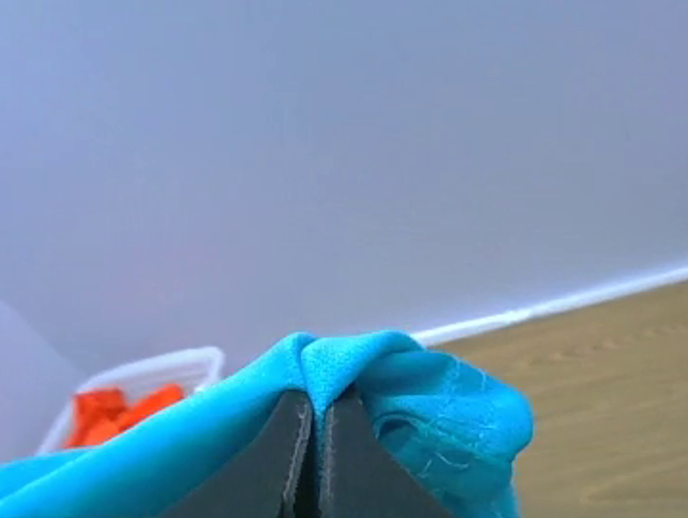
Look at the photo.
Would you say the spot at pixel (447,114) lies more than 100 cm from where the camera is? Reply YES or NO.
NO.
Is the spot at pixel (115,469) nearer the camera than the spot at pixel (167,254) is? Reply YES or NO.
YES.
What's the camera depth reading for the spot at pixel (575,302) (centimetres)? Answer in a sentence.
The depth is 80.0 cm.
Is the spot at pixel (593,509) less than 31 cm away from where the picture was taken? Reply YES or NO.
NO.
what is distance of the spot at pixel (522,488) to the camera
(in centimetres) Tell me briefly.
65.8 cm from the camera.
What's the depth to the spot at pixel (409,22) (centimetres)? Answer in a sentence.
The camera is 65.6 cm from the spot at pixel (409,22).
